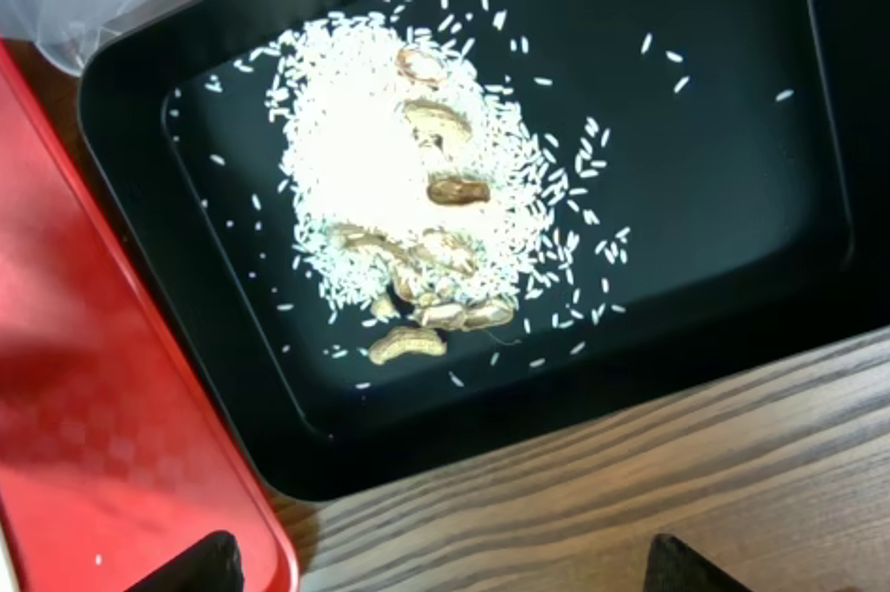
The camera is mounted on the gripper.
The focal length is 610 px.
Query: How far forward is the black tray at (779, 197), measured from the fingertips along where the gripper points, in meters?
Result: 0.170 m.
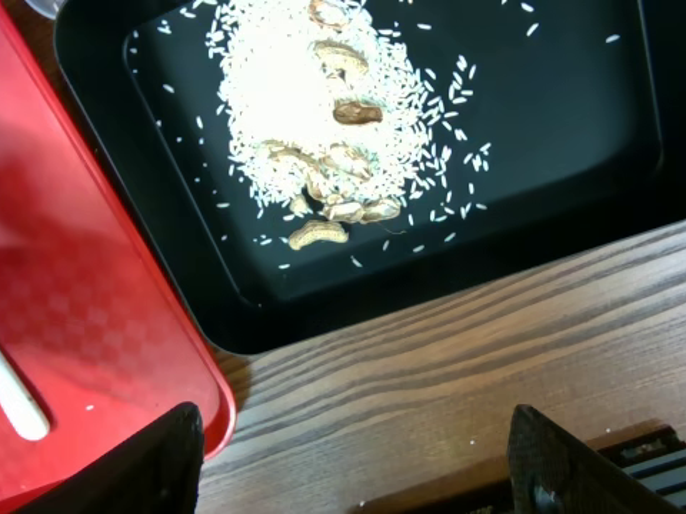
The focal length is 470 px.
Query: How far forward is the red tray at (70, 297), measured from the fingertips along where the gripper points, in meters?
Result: 0.174 m.
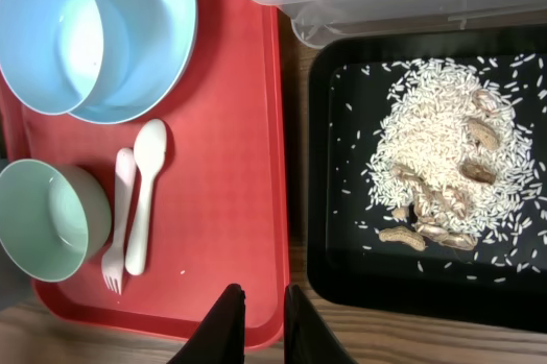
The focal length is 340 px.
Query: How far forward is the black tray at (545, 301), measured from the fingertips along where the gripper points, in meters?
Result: 0.108 m.
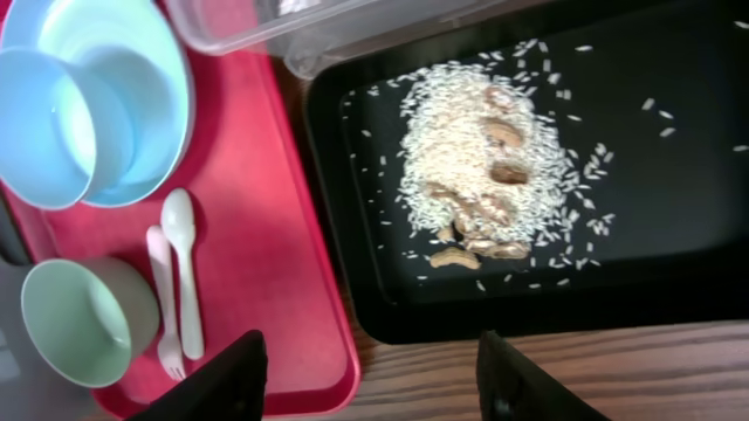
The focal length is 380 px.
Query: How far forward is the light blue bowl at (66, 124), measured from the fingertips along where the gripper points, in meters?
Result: 0.256 m.
